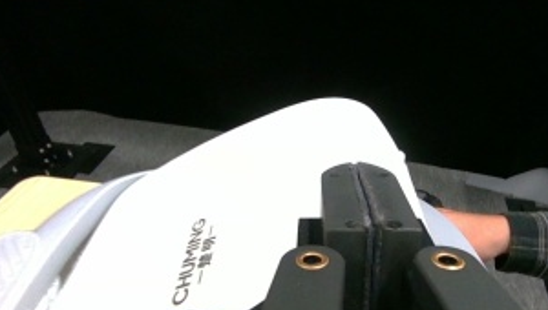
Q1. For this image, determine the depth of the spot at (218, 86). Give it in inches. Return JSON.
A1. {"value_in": 57.6}

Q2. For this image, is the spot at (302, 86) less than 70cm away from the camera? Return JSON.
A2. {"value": false}

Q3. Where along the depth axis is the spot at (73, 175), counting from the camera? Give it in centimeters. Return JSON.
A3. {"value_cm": 168.6}

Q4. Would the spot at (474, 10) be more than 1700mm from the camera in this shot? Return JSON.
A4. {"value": false}

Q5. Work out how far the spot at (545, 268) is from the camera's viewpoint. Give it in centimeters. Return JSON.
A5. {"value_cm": 37.9}

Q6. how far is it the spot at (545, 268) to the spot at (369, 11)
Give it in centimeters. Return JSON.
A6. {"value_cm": 93.3}

